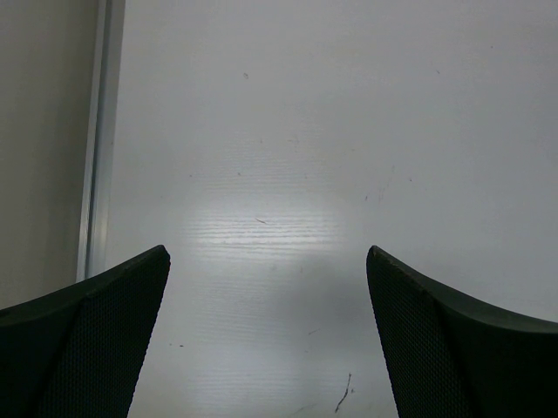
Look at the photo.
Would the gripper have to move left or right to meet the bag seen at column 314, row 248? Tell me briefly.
I don't see the bag anywhere in the frame.

